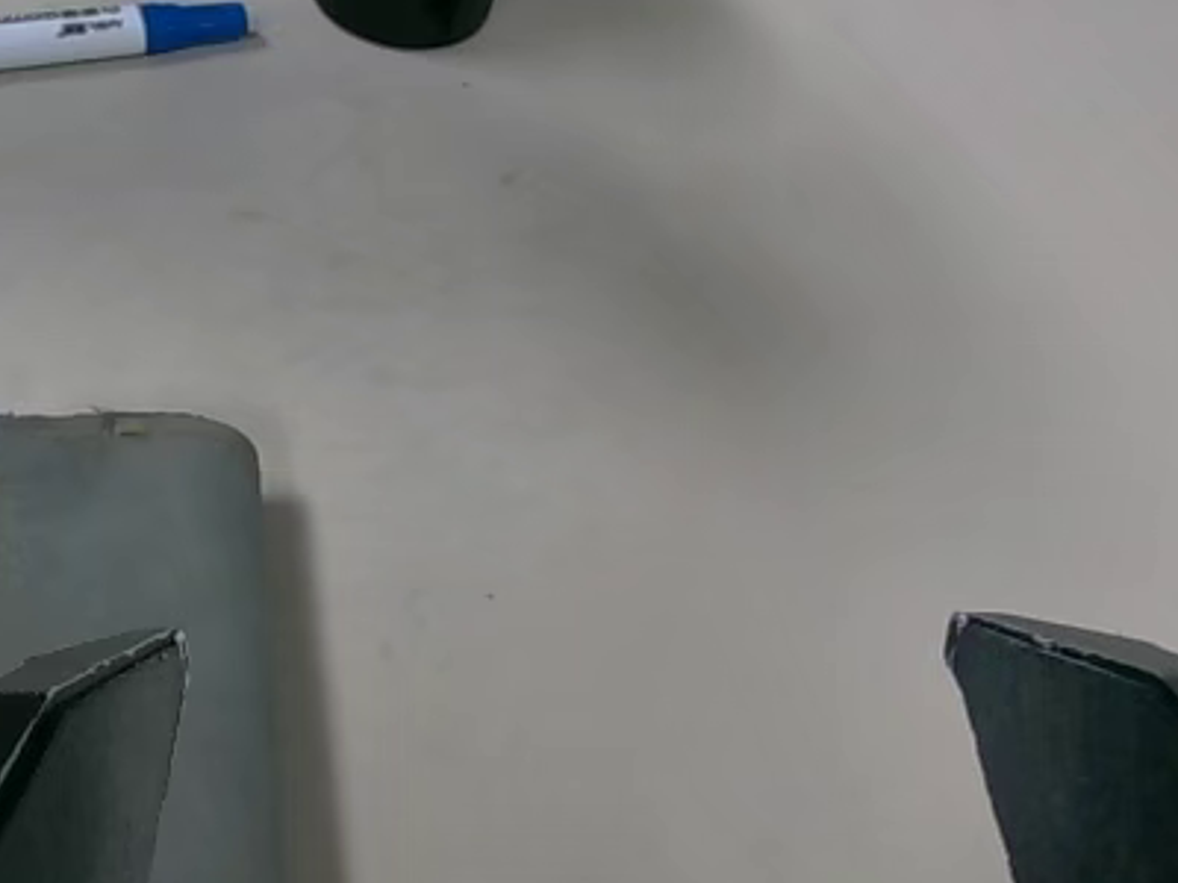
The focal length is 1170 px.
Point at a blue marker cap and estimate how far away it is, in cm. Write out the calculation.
Location: (172, 25)
Edge pixels: (145, 29), (248, 29)
Apparent size = 248 - 145 = 103 px
Physical size ≈ 2.8 cm
Depth = focal length × physical size / apparent size = 1170 × 2.8 / 103 = 31.8 cm
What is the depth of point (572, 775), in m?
0.220
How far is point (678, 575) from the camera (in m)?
0.250
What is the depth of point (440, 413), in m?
0.265
